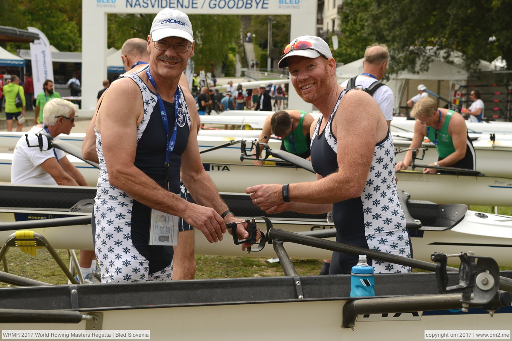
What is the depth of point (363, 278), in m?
2.19
